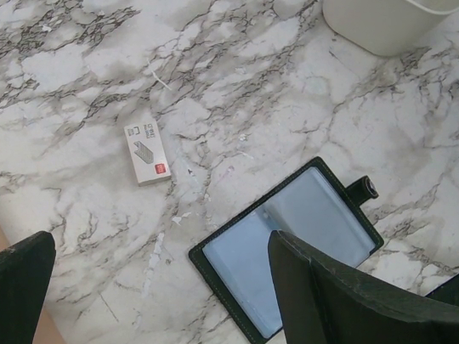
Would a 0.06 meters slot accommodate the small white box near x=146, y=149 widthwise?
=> Yes
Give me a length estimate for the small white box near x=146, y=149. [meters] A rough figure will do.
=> About 0.06 meters
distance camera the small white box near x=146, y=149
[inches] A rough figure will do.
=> About 13 inches
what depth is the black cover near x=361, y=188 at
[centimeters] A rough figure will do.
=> About 34 centimeters
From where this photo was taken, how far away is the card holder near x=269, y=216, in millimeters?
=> About 333 millimeters
